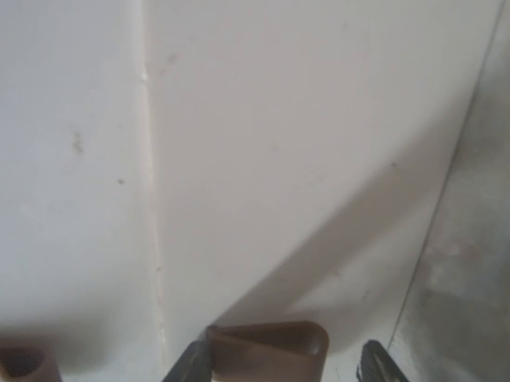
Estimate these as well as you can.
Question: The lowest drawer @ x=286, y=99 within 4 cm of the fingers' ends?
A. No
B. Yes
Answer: A.

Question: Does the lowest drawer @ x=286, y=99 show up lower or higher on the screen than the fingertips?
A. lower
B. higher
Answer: B.

